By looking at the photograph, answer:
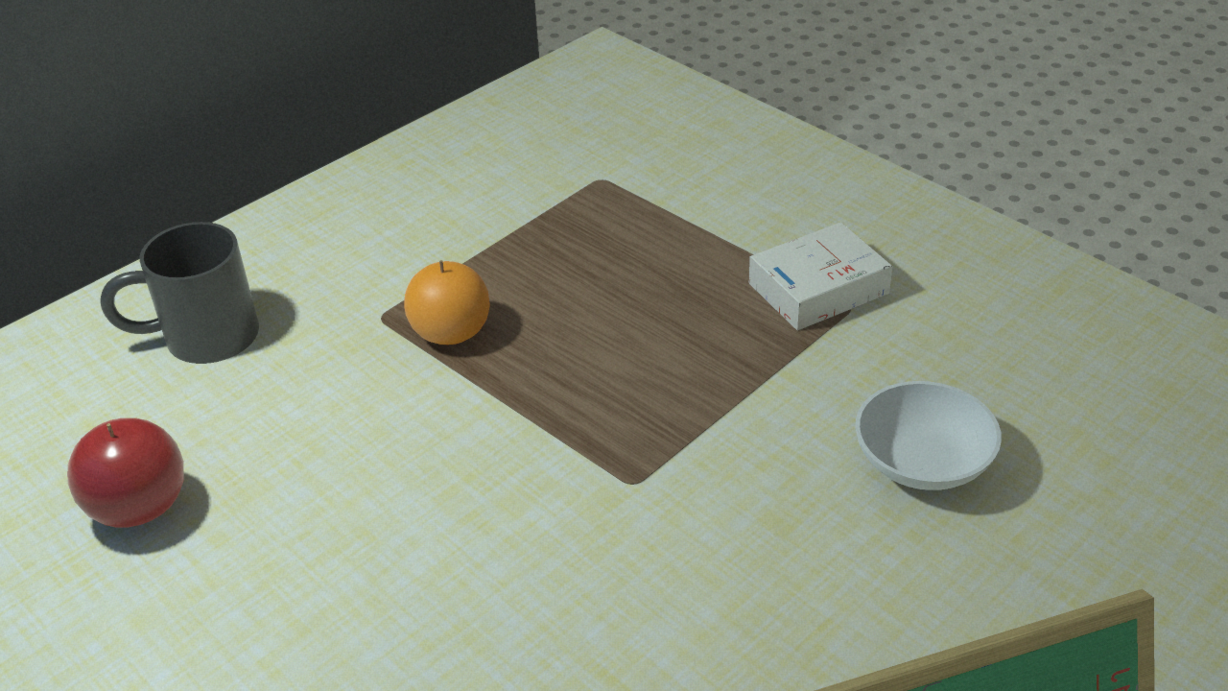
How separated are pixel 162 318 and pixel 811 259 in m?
0.495

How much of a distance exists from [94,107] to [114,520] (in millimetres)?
453

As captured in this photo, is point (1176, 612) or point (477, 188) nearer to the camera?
point (1176, 612)

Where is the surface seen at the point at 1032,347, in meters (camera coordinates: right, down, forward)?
(0.313, 0.002, 1.051)

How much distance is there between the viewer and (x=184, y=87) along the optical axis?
49.92 inches

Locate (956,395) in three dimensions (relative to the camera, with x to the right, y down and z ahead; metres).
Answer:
(0.239, 0.035, 0.977)

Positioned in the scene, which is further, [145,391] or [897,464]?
[145,391]

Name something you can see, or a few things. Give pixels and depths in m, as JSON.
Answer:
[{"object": "box", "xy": [819, 275], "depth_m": 1.077}, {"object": "bowl", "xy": [928, 435], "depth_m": 0.980}]

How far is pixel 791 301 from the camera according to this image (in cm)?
106.5

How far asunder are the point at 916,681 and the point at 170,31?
0.917 metres

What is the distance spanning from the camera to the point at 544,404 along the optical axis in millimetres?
1021

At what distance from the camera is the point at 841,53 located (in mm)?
2707

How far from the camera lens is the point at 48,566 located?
0.922 m

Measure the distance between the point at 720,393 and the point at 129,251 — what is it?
0.611 m

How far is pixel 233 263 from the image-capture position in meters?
1.040

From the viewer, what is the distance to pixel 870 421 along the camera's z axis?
974 mm

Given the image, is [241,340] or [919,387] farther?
[241,340]

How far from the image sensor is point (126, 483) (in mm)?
903
